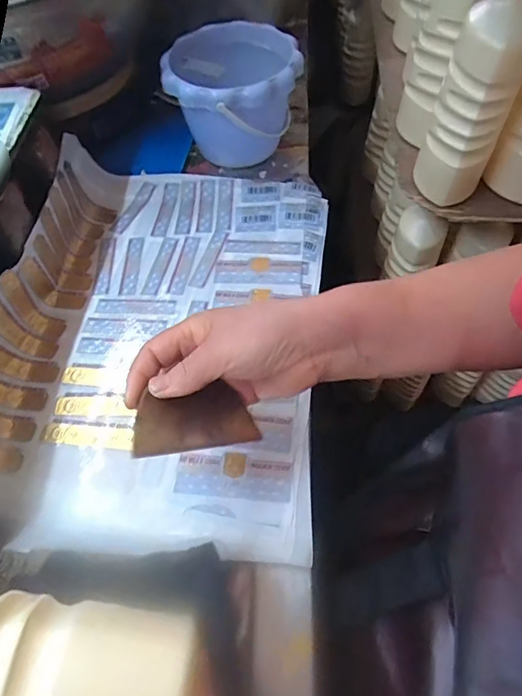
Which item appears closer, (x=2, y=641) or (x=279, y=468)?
(x=2, y=641)

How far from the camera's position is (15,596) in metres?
0.220

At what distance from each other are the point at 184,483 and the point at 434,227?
0.466m

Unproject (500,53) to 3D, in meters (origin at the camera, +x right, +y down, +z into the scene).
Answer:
(0.199, -0.244, 0.380)

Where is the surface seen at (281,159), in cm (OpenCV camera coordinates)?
(2.7, -24.8, 60.1)

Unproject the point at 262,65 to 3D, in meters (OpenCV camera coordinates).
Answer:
(0.002, -0.353, 0.573)

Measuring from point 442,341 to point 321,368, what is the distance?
0.091m

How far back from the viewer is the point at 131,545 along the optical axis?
35.4 centimetres

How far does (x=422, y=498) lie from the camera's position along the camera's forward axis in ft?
1.132

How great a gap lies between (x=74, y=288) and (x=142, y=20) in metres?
0.350

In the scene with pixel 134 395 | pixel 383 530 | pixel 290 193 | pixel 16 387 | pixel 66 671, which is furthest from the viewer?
pixel 290 193

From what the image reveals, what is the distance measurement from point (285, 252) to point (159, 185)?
188mm

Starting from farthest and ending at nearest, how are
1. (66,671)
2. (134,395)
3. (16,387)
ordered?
1. (16,387)
2. (134,395)
3. (66,671)

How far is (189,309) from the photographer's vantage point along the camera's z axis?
475 mm

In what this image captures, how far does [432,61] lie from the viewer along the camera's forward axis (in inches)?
20.41

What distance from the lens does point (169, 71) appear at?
1.646 ft

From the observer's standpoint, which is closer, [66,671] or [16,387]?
[66,671]

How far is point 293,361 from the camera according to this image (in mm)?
293

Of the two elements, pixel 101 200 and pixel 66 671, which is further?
pixel 101 200

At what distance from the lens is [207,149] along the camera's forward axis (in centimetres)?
57.9

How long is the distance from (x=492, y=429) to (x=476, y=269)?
13.0cm

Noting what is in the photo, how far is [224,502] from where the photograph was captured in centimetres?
37.5

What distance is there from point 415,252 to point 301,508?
1.382 ft
